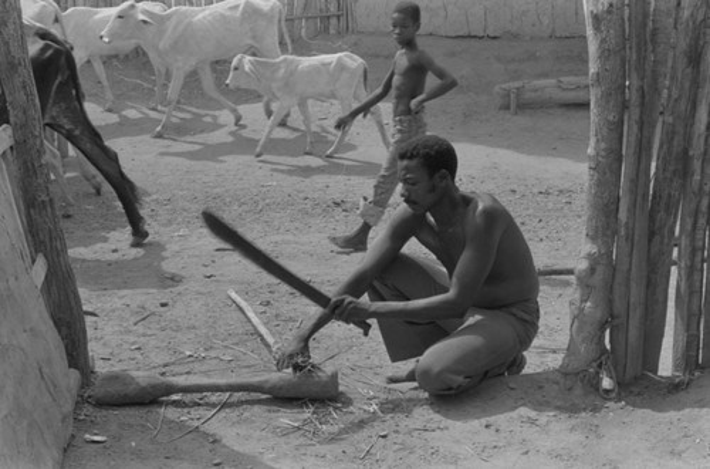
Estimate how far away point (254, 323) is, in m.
6.574
